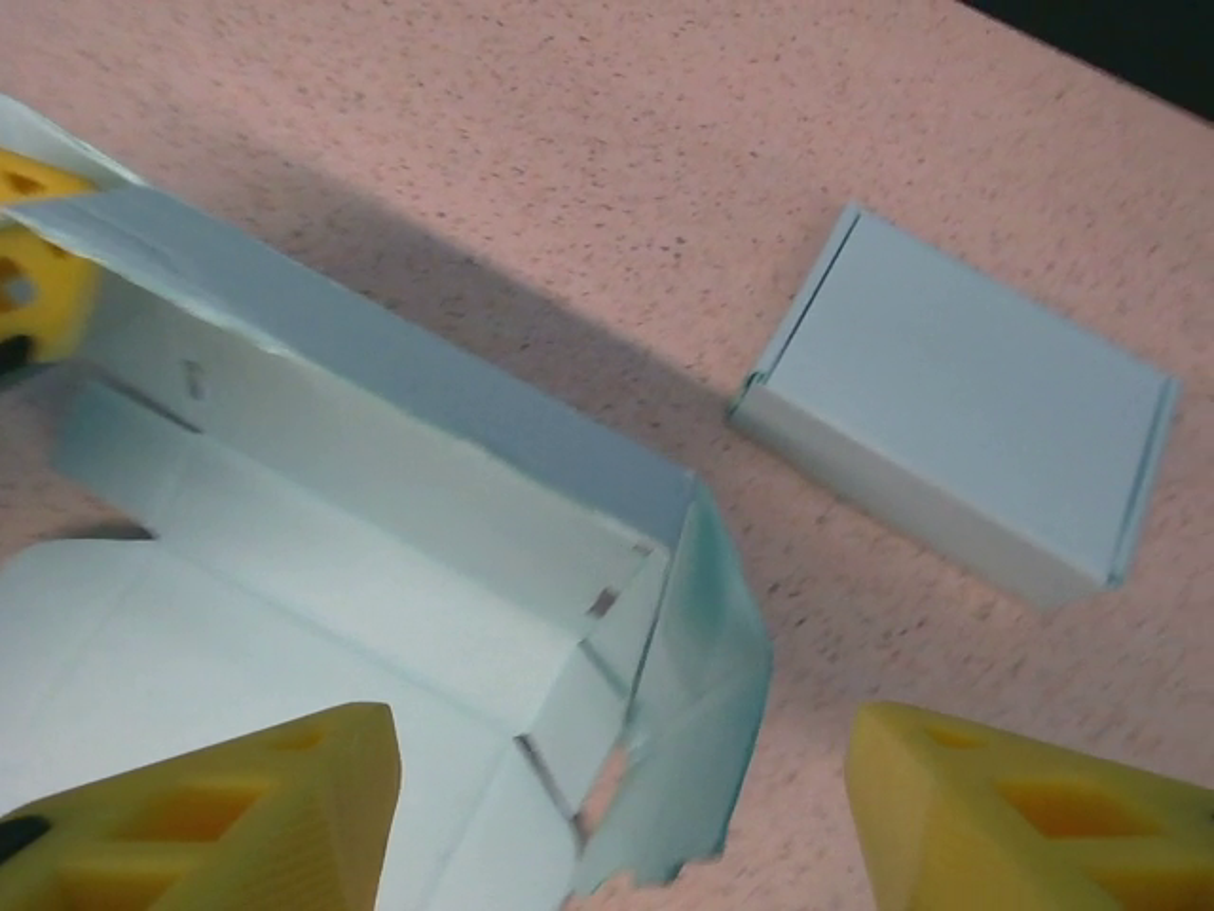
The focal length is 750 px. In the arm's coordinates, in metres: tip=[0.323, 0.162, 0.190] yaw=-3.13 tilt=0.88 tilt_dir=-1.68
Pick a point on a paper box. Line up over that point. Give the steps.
Paper box: at (386, 522)
Where the gripper would land: (548, 769)
Gap right in the picture ≈ -0.062 m
Gap up in the picture ≈ 0.084 m
Picture right, in the arm's axes = (cos(yaw), sin(yaw)) = (cos(-3.13), sin(-3.13)) = (-1.000, -0.012)
Picture up, in the arm's axes = (-sin(yaw), cos(yaw)) = (0.012, -1.000)
Move = gap right × picture right + gap up × picture up = -0.062 × (-1.000, -0.012) + 0.084 × (0.012, -1.000) = (0.063, -0.083) m
New position = tip + move = (0.323, 0.162) + (0.063, -0.083) = (0.386, 0.079) m
Distance to move = √(0.063² + (-0.083)²) = 0.104 m
Already lined up (within 0.02 m)? 0.104 ≥ 0.02, so no
